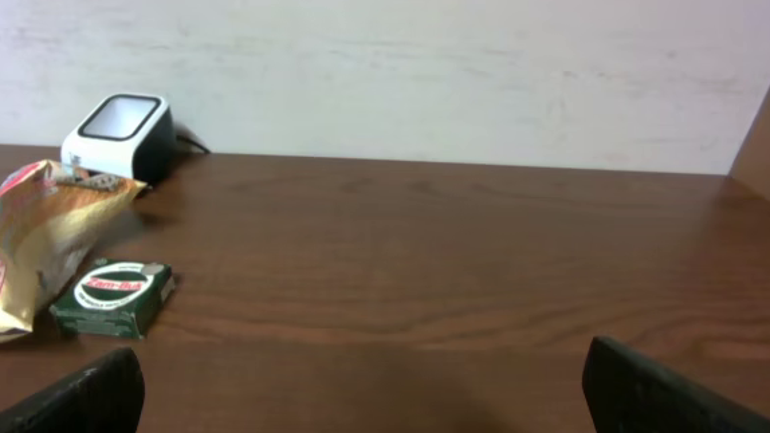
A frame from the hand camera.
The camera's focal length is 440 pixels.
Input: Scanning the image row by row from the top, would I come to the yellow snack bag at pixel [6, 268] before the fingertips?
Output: Yes.
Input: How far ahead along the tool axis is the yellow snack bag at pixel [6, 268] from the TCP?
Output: 17.1 centimetres.
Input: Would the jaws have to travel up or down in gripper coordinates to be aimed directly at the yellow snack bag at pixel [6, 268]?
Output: Down.
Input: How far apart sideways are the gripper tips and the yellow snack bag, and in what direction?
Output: 22.8 centimetres to the left.
